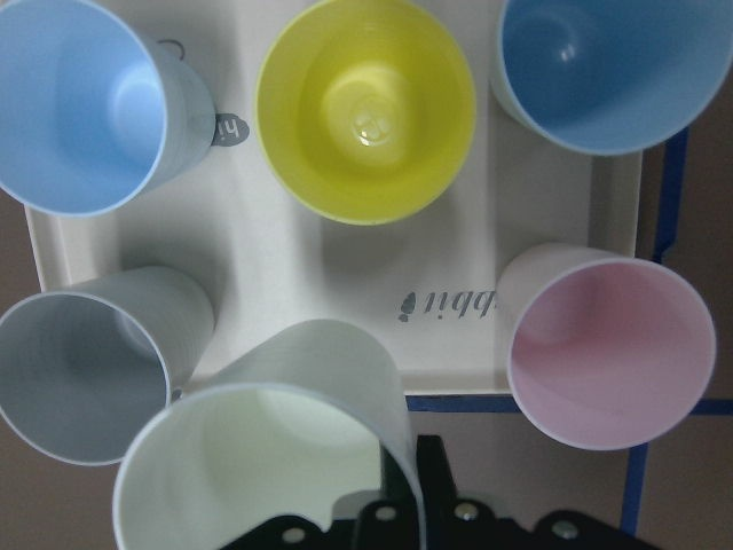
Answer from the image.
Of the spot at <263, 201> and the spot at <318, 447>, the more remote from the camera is the spot at <263, 201>.
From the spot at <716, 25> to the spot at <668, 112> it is 0.03m.
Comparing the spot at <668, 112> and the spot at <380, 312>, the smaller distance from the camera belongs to the spot at <668, 112>.
